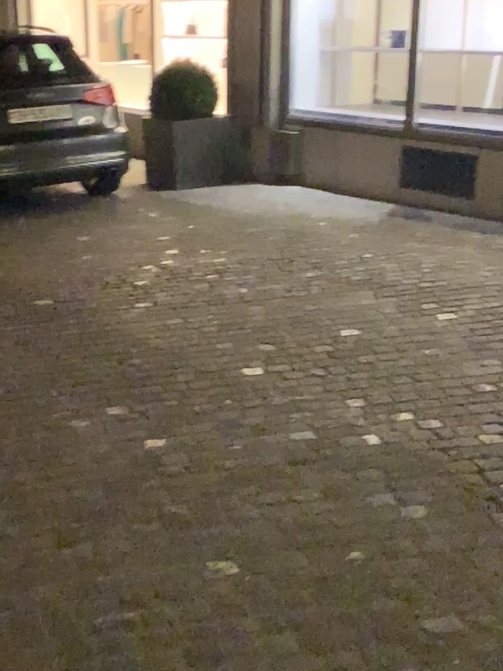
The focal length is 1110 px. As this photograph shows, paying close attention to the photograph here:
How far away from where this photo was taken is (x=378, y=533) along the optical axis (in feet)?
10.3

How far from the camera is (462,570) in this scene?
2.93 metres

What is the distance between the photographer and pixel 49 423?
4.06 meters

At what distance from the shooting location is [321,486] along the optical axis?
3467 mm

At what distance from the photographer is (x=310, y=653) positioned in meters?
2.54

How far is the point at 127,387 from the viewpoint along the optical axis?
4.45 metres

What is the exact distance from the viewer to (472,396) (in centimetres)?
420

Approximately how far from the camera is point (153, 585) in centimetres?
287
